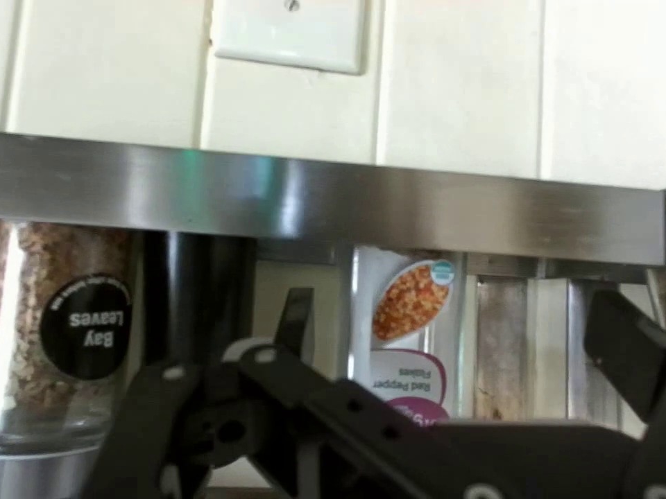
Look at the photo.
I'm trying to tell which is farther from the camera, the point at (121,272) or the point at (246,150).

point at (246,150)

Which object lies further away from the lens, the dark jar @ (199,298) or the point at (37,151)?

dark jar @ (199,298)

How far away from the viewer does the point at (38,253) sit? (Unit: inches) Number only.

5.6

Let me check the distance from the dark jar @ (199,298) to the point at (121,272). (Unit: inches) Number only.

1.0

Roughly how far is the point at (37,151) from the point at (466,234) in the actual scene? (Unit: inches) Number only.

4.9

